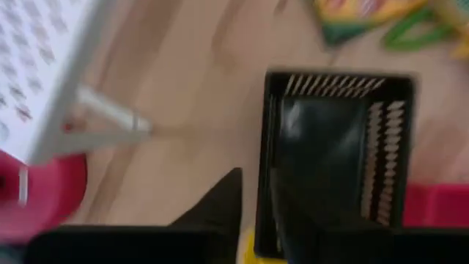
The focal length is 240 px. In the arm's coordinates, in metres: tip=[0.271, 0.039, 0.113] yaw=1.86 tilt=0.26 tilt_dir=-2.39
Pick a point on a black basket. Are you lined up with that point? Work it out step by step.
Black basket: at (377, 94)
Spot straight below the gripper: (261, 147)
Gap right in the image ≈ 0.099 m
Gap up in the image ≈ 0.042 m
Image right, in the arm's axes = (cos(yaw), sin(yaw)) = (cos(1.86), sin(1.86)) = (-0.285, 0.958)
Image up, in the arm's axes = (-sin(yaw), cos(yaw)) = (-0.958, -0.285)
Move = gap right × image right + gap up × image up = 0.099 × (-0.285, 0.958) + 0.042 × (-0.958, -0.285) = (-0.068, 0.083) m
Target = tip + move = (0.271, 0.039) + (-0.068, 0.083) = (0.203, 0.122) m
Distance to move = √((-0.068)² + 0.083²) = 0.107 m
Lined up (within 0.02 m)? 0.107 ≥ 0.02, so no
